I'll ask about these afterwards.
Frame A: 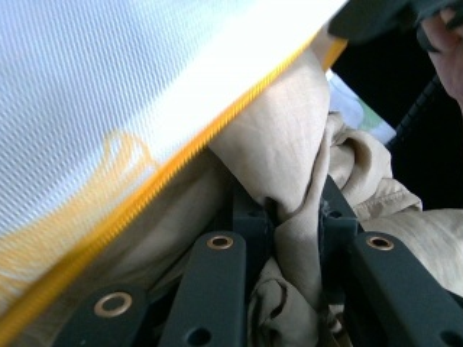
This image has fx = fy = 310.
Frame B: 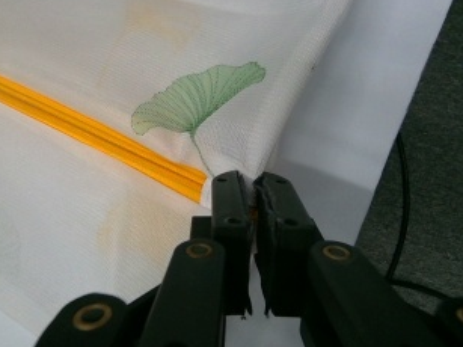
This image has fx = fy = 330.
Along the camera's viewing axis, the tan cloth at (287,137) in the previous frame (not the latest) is 8.0 cm out.
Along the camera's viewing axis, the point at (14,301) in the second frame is 14.7 cm out.
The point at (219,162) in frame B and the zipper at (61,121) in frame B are 9.4 cm apart.
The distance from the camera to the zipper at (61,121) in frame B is 15.2 cm.
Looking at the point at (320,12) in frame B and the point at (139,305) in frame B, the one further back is the point at (320,12) in frame B.
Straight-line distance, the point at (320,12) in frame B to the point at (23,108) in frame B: 14.5 cm.
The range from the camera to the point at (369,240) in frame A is 6.8 cm.
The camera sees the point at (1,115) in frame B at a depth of 16.3 cm.
